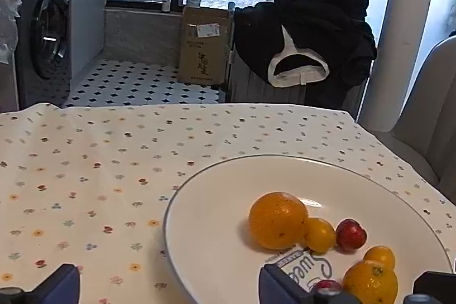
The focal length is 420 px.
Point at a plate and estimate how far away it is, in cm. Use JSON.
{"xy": [217, 263], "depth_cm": 27.2}
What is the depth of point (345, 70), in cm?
109.1
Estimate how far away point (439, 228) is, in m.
0.33
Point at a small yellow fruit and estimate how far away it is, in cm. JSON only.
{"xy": [319, 232], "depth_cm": 28.6}
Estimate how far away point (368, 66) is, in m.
1.08
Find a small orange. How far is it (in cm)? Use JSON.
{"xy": [279, 215], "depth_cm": 27.7}
